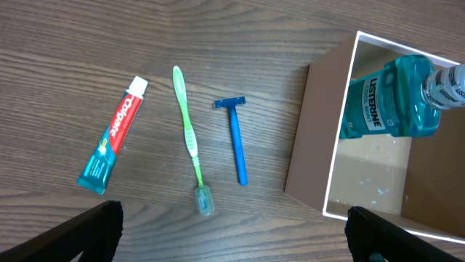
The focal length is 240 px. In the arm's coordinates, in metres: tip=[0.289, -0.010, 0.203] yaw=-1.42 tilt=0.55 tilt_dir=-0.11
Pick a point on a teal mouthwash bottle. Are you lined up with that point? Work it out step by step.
Teal mouthwash bottle: pixel (399, 97)
Going straight down, the gripper lands at: (205, 169)
Error right in the image: about 0.163 m
Error up in the image: about 0.073 m
Image right, in the arm's axes = (cos(yaw), sin(yaw)) = (cos(-1.42), sin(-1.42)) = (0.150, -0.989)
Image up, in the arm's axes = (-sin(yaw), cos(yaw)) = (0.989, 0.150)
Move = error right * image right + error up * image up = 0.163 * (0.150, -0.989) + 0.073 * (0.989, 0.150) = (0.097, -0.150) m
Target = tip + move = (0.289, -0.010) + (0.097, -0.150) = (0.386, -0.160) m
Length of the move = sqrt(0.097^2 + (-0.150)^2) = 0.179 m
Lined up (within 0.02 m)? 0.179 >= 0.02, so no
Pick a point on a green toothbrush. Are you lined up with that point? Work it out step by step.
Green toothbrush: pixel (202, 191)
Going straight down, the gripper lands at: (205, 169)
Error right in the image: about -0.004 m
Error up in the image: about -0.025 m
Image right, in the arm's axes = (cos(yaw), sin(yaw)) = (cos(-1.42), sin(-1.42)) = (0.150, -0.989)
Image up, in the arm's axes = (-sin(yaw), cos(yaw)) = (0.989, 0.150)
Move = error right * image right + error up * image up = -0.004 * (0.150, -0.989) + (-0.025) * (0.989, 0.150) = (-0.025, 0.000) m
Target = tip + move = (0.289, -0.010) + (-0.025, 0.000) = (0.264, -0.010) m
Length of the move = sqrt((-0.025)^2 + 0.000^2) = 0.025 m
Lined up (within 0.02 m)? 0.025 >= 0.02, so no
